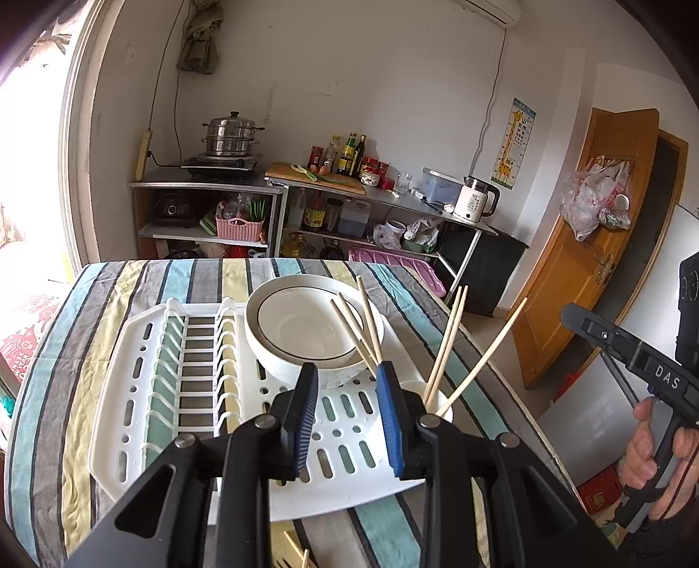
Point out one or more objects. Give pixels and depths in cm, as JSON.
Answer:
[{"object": "white dish rack", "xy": [143, 389], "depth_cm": 22.5}, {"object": "kettle", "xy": [475, 202], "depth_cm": 117.2}, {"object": "steamer pot", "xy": [229, 135], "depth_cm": 95.6}]

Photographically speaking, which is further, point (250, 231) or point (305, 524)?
point (250, 231)

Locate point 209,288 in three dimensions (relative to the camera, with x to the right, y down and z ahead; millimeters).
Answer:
(-222, -20, 399)

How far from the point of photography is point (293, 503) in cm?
18.2

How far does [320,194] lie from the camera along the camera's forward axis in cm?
134.5

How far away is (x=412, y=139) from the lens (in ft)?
4.427

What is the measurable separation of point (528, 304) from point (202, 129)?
252.3 centimetres

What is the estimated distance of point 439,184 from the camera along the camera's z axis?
1.330 metres

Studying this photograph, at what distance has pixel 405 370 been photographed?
1.137 ft

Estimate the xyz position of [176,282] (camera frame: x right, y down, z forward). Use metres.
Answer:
(-0.284, -0.030, 0.388)

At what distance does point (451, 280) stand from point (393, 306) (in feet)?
3.854

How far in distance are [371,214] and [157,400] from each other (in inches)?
60.31

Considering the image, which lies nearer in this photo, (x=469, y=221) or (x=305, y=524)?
(x=305, y=524)

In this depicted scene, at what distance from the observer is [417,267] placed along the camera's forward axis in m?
1.583

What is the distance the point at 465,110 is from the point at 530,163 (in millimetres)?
700

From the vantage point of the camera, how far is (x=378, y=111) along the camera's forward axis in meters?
1.241

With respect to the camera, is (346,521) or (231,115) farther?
(231,115)

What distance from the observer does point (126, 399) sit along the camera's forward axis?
206mm
